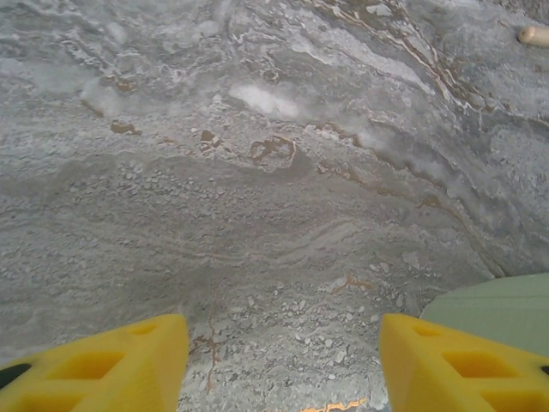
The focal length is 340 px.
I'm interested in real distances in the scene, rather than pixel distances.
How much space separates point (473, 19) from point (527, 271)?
161mm

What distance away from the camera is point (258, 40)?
166 mm

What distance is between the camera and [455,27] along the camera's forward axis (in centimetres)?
21.0

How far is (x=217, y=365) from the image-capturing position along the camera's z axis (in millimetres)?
128

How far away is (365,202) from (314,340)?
6.8 cm

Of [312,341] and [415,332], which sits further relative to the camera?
[312,341]

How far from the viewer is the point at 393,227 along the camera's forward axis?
0.16 meters

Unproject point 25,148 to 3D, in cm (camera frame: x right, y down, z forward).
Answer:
(-9.6, -2.2, 12.6)

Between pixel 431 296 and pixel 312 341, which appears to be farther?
pixel 431 296

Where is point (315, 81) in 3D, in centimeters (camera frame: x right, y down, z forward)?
(1.8, -6.3, 17.0)

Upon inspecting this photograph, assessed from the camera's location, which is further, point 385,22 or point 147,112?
point 385,22

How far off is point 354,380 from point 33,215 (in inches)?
5.61

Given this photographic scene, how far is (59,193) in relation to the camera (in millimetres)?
126

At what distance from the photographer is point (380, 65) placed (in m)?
0.18

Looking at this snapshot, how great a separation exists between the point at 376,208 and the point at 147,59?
4.93 inches

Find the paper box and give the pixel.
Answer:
[506, 304]

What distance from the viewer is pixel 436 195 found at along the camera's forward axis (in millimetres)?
176

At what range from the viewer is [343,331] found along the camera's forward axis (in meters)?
0.15
